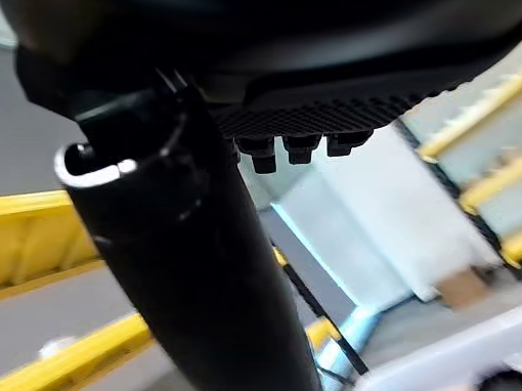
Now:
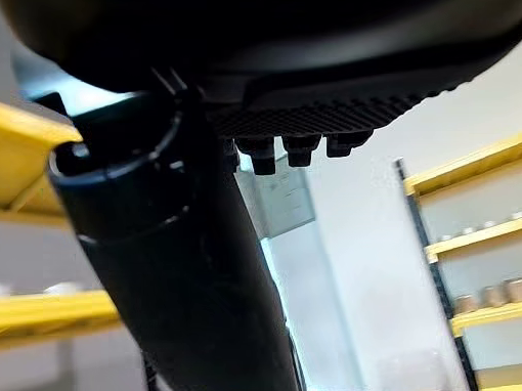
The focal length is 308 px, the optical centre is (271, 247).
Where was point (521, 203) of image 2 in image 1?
[491, 78]
